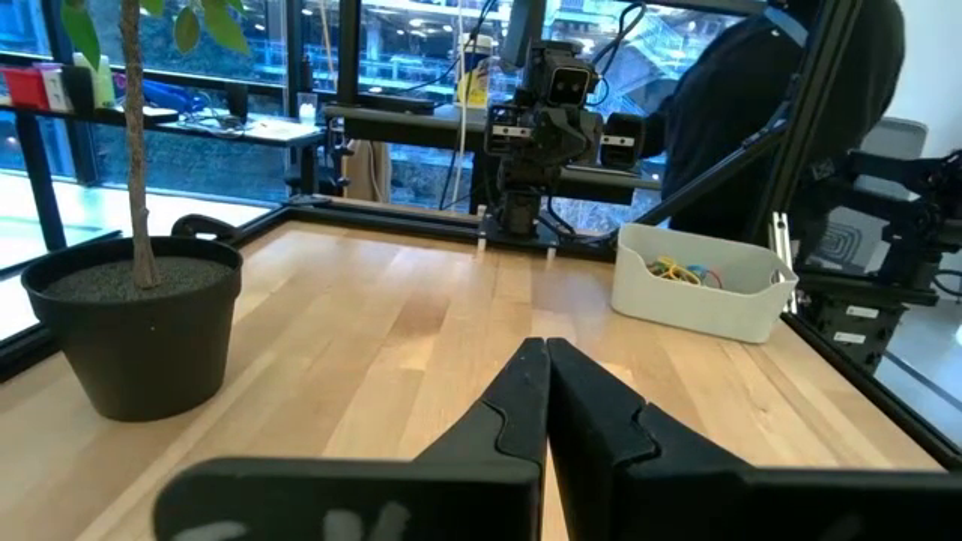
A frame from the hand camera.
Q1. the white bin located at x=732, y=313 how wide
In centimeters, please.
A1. 18.3 cm

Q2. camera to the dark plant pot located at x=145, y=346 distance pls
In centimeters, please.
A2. 29.2 cm

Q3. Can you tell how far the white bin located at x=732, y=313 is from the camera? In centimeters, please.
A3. 53.4 cm

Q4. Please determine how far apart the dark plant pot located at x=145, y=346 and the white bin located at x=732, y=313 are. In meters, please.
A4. 0.537 m

